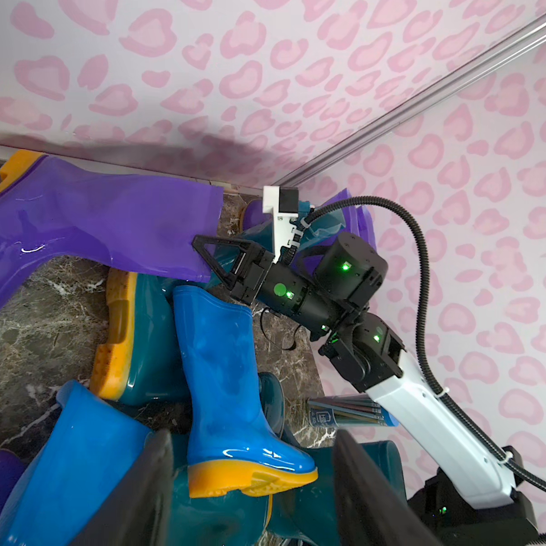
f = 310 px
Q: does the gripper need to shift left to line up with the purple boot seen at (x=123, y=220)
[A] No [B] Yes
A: B
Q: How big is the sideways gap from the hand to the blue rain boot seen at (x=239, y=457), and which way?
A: left by 1.5 cm
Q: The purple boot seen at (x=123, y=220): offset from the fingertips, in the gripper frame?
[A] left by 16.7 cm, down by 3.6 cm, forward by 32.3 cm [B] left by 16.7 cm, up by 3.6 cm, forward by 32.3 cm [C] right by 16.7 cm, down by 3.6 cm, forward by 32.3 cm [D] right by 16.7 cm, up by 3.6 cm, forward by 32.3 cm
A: A
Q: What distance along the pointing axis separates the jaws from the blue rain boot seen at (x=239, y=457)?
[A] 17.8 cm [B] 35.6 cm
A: A
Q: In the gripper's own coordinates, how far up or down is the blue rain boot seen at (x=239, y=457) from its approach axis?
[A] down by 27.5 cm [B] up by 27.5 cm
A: A
